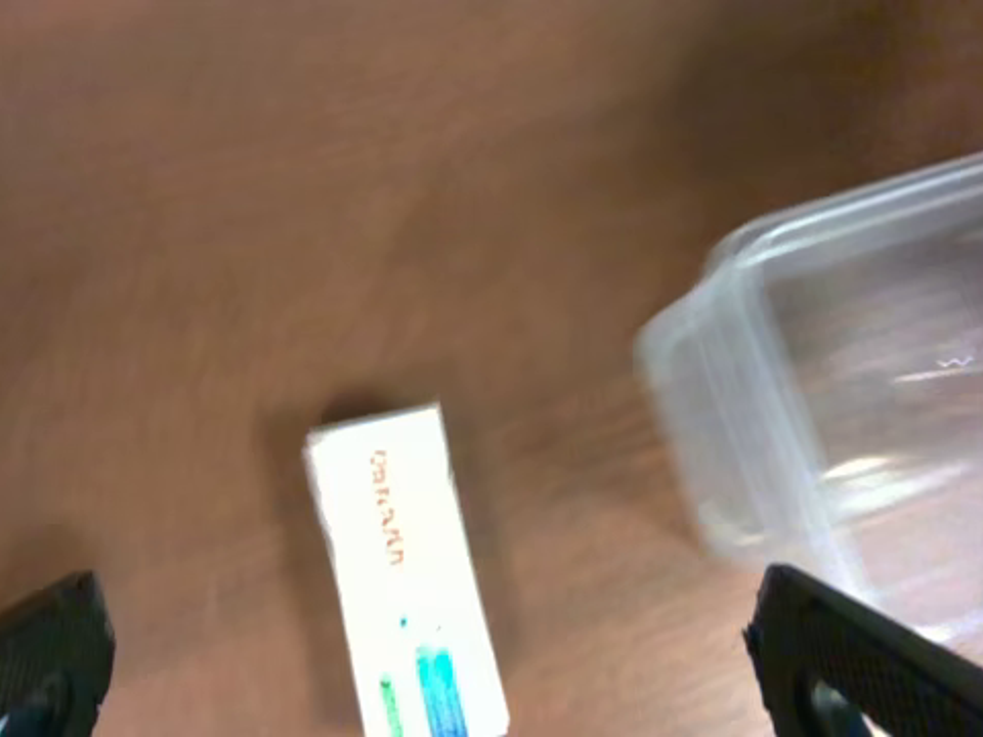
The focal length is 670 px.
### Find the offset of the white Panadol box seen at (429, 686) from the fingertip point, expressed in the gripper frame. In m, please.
left 0.003; down 0.134; forward 0.093

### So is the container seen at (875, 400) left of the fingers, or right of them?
right

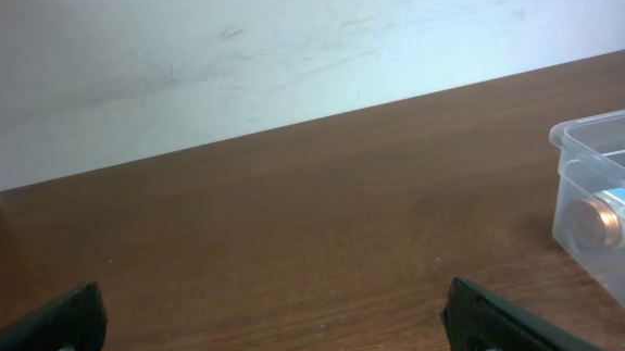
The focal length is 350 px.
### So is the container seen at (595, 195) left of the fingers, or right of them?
right

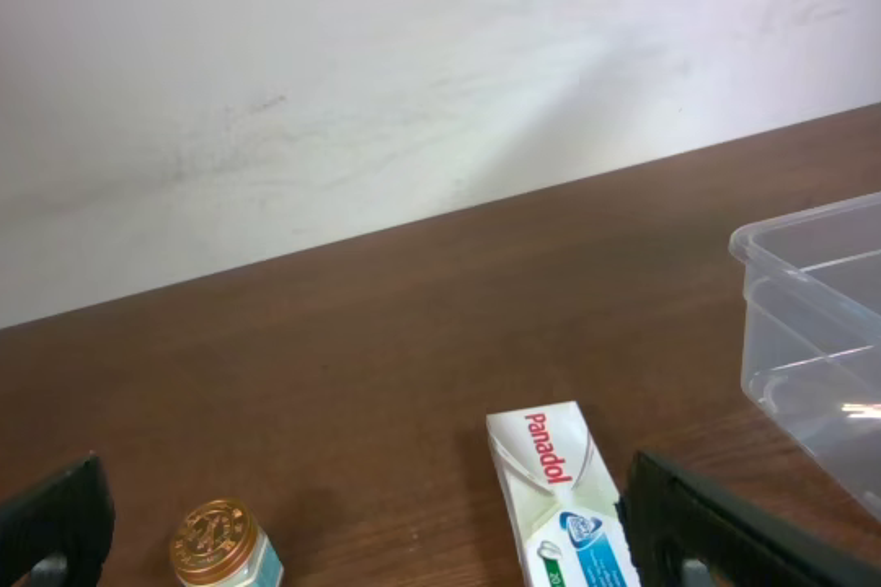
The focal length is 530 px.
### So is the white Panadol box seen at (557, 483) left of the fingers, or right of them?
right

